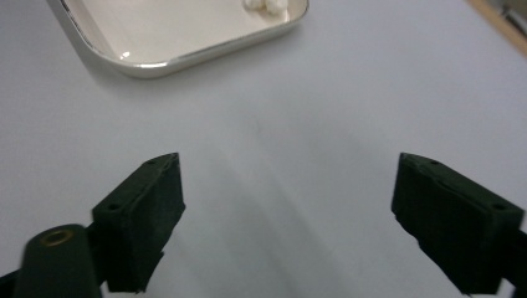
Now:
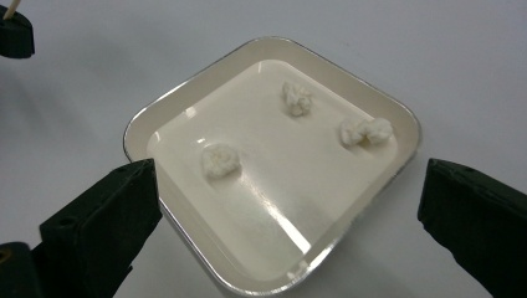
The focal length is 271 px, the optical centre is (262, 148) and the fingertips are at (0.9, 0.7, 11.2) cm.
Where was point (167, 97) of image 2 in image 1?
out of view
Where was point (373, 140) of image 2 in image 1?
[268, 7]
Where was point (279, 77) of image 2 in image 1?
out of view
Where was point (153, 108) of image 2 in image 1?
out of view
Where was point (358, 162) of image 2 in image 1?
[248, 21]
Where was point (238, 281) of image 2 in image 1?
[101, 50]
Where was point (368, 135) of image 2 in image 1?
[266, 1]
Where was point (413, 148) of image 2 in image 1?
[293, 18]
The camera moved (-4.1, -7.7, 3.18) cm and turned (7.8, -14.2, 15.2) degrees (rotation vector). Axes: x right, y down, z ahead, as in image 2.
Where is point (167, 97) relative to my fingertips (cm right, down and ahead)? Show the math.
In image 1: out of view, so can't triangulate
Depth ≈ 19.4 cm
Right of the camera = (x - centre x) * depth / focal length = (167 - 262) * 19.4 / 271 = -6.8 cm
Down from the camera = (y - centre y) * depth / focal length = (97 - 148) * 19.4 / 271 = -3.7 cm
From the fingertips = (right, down, depth) - fingertips = (-6.8, -3.7, 19.4) - (0.9, 0.7, 11.2) = (-7.7, -4.4, 8.2) cm
If I closed now, would that point be between the fingertips? no
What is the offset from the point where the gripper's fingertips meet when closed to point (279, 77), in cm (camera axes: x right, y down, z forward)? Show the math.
In image 1: out of view, so can't triangulate
Depth ≈ 21.7 cm
Right of the camera = (x - centre x) * depth / focal length = (279 - 262) * 21.7 / 271 = 1.4 cm
Down from the camera = (y - centre y) * depth / focal length = (77 - 148) * 21.7 / 271 = -5.7 cm
From the fingertips = (right, down, depth) - fingertips = (1.4, -5.7, 21.7) - (0.9, 0.7, 11.2) = (0.5, -6.4, 10.5) cm
If I closed now, would that point be between the fingertips? no
